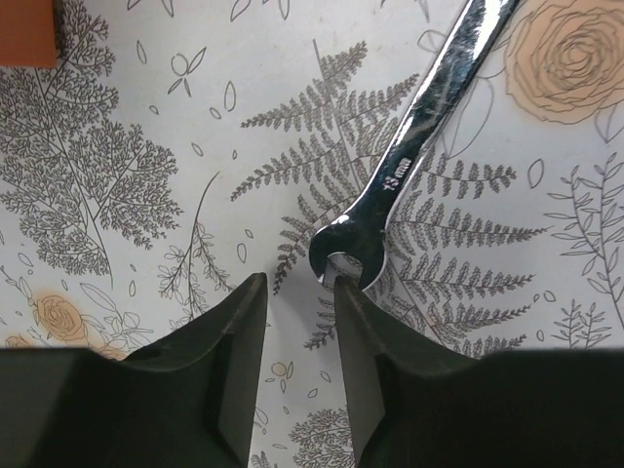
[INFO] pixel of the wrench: 418,127
